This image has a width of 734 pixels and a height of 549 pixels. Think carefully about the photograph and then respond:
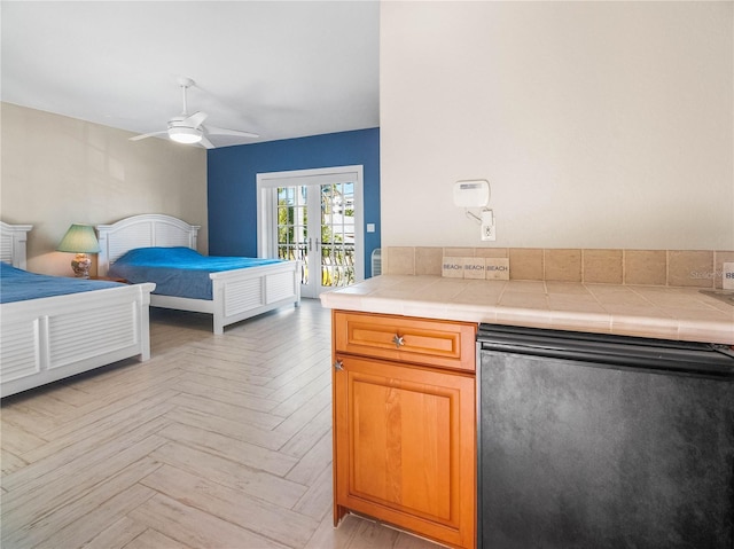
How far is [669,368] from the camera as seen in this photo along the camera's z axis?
872 mm

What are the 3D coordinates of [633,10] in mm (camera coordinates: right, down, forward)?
(1035, -1024, 1436)

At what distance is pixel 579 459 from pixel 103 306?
3168 millimetres

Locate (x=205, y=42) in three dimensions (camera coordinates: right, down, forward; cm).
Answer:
(-124, -179, 285)

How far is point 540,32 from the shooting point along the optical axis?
1.57 m

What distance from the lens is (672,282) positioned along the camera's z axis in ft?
4.62

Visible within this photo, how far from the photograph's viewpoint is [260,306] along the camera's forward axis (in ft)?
15.2

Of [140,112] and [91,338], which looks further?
[140,112]

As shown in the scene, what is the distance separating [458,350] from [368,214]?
176 inches

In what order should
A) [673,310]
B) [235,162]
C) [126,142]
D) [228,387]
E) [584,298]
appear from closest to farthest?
1. [673,310]
2. [584,298]
3. [228,387]
4. [126,142]
5. [235,162]

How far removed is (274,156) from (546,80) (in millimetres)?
5079

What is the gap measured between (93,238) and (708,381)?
5.36 m

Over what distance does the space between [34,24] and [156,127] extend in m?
2.50

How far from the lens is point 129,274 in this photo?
15.3 feet

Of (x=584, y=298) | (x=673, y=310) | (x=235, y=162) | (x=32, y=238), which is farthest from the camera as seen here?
(x=235, y=162)

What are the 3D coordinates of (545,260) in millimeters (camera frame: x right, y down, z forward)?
(763, -59, 1582)

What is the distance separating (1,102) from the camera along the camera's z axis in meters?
3.99

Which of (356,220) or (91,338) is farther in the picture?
(356,220)

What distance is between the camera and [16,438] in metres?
1.99

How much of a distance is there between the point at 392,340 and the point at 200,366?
2.43 metres

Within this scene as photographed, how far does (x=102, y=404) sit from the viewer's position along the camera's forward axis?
93.7 inches

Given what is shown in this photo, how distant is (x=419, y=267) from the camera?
1.81 m
